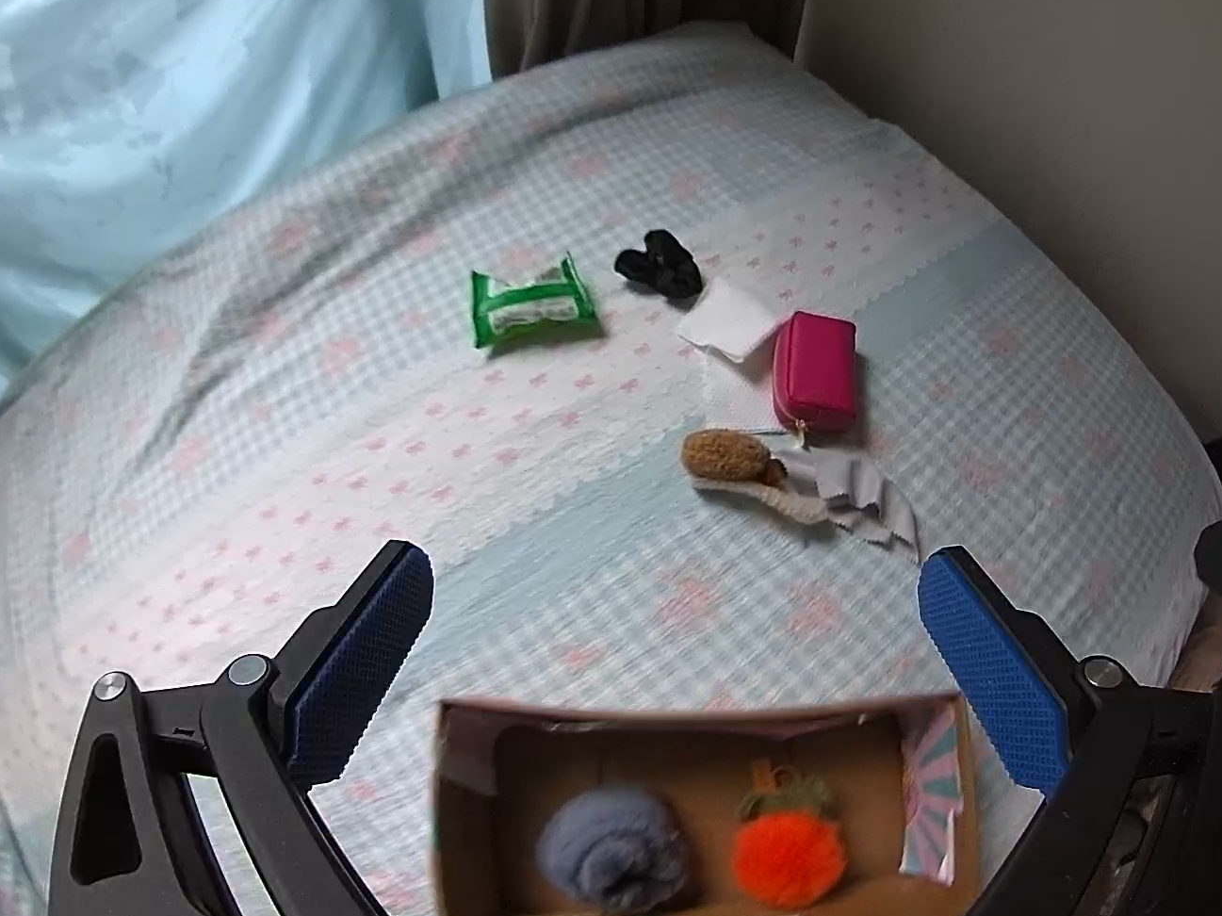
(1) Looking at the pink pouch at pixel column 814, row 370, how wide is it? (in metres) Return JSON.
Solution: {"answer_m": 0.07}
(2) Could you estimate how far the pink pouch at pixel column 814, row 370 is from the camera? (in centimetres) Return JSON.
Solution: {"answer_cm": 47}
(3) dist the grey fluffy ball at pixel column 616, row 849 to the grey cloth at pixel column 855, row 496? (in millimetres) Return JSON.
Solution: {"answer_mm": 317}
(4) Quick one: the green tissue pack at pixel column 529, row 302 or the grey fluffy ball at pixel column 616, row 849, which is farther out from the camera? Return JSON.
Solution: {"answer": "green tissue pack"}
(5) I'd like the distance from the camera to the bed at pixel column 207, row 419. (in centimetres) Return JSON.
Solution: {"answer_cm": 43}
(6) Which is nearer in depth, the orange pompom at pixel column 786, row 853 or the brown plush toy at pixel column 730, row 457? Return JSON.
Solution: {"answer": "orange pompom"}
